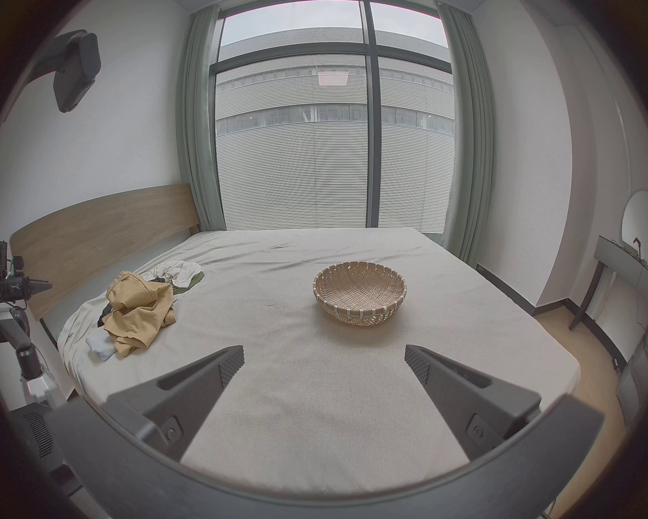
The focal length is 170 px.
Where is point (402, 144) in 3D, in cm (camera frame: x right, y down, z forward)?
(63.1, -91.9, 116.5)

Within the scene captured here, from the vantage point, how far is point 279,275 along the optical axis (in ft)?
2.327

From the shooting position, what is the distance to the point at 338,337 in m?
0.404

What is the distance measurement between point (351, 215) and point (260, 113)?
1.207 m

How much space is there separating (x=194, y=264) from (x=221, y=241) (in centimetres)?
47.5

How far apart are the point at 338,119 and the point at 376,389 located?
1.669 m

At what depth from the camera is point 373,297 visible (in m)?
0.549

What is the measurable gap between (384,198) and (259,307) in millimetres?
1274

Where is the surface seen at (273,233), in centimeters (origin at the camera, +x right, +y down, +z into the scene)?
(-38.2, -19.6, 128.7)

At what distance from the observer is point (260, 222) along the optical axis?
1.527 m

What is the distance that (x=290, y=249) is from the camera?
96.6 cm

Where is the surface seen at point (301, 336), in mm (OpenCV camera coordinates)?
(-55, 190, 412)

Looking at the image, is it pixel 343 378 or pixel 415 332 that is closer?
pixel 343 378

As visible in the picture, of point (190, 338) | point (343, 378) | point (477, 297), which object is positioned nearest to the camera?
point (343, 378)

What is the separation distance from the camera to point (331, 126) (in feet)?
4.000

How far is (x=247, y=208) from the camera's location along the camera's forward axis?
1.480m

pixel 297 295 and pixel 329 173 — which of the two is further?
pixel 329 173

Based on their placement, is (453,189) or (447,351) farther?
(453,189)

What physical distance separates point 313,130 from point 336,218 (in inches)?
30.77

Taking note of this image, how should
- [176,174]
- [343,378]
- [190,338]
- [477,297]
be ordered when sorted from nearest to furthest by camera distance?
[343,378], [190,338], [477,297], [176,174]

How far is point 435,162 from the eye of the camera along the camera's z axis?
1.191 m

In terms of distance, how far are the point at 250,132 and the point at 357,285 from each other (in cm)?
153.6

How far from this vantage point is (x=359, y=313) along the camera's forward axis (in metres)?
0.385
